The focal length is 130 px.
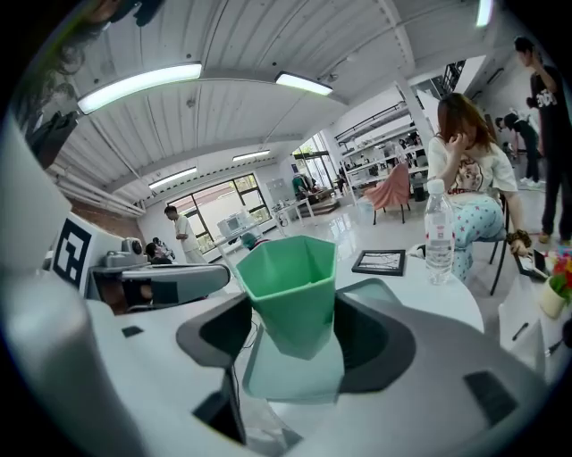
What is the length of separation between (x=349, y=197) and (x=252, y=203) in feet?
11.015

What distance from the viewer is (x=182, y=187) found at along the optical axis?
3.593 meters

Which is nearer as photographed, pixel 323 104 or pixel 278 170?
pixel 323 104

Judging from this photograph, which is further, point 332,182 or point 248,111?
point 332,182

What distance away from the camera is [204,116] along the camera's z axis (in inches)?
65.62

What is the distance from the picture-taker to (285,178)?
5.235 meters

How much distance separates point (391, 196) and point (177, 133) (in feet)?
11.924

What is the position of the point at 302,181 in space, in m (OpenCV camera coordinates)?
(0.502, -1.792, 5.059)

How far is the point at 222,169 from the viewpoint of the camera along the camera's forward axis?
4.114 metres

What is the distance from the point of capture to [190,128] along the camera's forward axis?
69.87 inches

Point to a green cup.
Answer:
(289, 286)

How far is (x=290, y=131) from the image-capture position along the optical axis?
11.469 ft

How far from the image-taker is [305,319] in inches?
2.77

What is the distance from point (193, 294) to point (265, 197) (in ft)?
16.482

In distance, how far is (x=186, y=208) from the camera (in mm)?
3809

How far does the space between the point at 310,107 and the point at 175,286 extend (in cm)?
379.5

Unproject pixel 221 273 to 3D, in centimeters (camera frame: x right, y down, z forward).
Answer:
(-6.9, 4.7, 12.5)

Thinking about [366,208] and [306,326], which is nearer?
[306,326]
